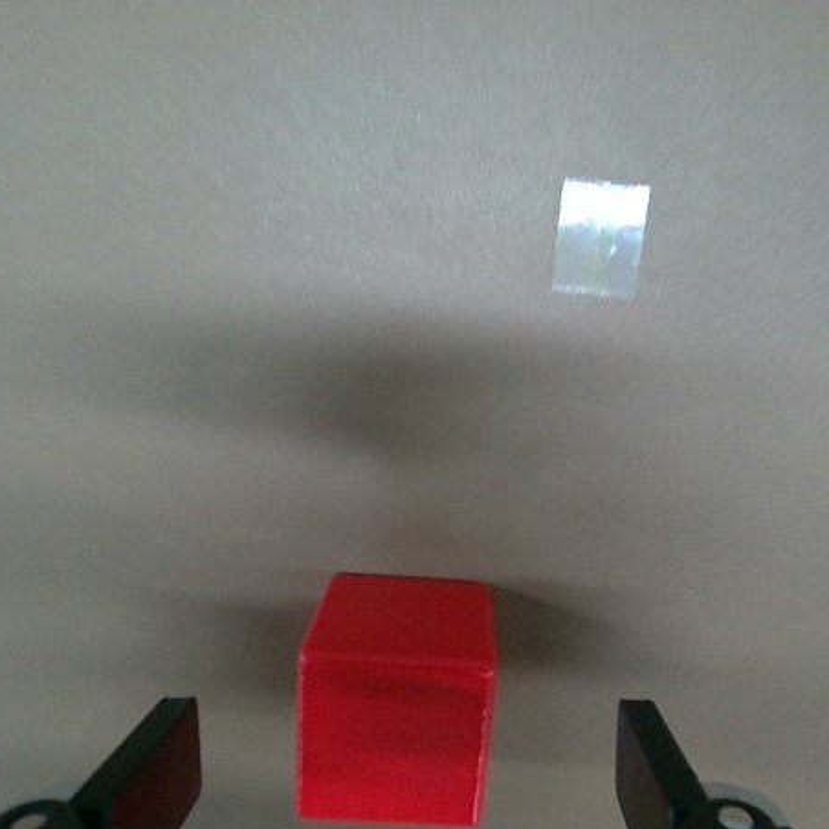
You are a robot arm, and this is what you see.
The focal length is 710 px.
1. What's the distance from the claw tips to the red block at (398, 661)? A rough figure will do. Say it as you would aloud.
sixteen millimetres
